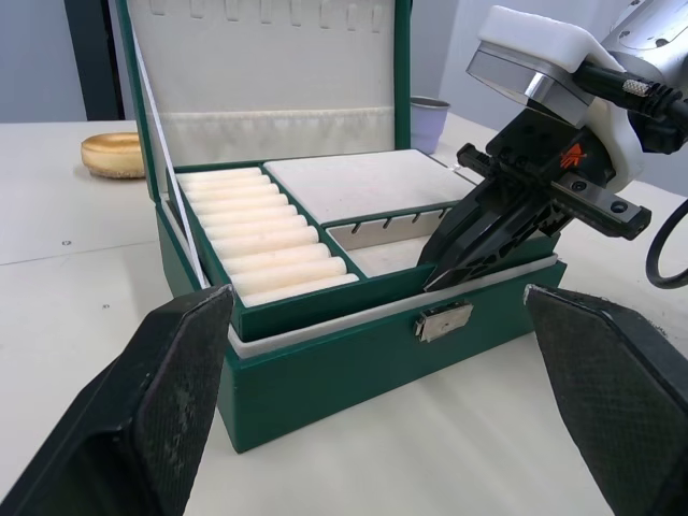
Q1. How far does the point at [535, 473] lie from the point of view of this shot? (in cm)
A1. I'd say 20.5 centimetres.

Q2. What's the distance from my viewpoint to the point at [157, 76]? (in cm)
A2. The point at [157, 76] sits about 29.0 centimetres away.

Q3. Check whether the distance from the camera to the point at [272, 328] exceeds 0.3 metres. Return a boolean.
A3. False

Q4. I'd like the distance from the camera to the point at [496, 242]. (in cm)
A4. Around 20.7 centimetres.

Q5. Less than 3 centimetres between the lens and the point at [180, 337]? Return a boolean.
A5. False

